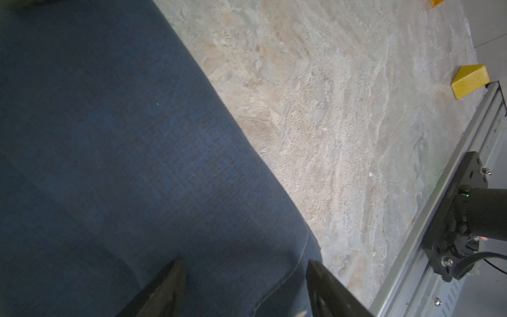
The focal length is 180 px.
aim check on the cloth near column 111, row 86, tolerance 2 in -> no
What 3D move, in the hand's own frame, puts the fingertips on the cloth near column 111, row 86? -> left by 2.9 in, then up by 3.1 in, then forward by 1.5 in
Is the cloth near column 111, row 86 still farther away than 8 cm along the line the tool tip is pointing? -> no
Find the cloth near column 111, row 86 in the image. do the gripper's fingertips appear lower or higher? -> lower
